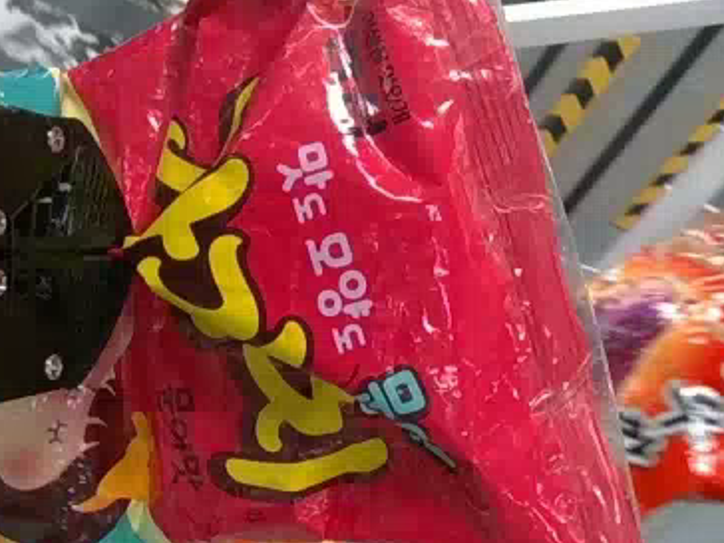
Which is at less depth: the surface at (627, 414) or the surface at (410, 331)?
the surface at (410, 331)
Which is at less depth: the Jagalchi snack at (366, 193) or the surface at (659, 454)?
the Jagalchi snack at (366, 193)
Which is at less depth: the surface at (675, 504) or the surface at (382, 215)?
the surface at (382, 215)
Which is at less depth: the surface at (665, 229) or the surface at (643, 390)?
the surface at (643, 390)
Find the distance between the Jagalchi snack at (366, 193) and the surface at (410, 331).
2.6 centimeters
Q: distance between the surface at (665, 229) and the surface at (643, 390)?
13.1 centimeters
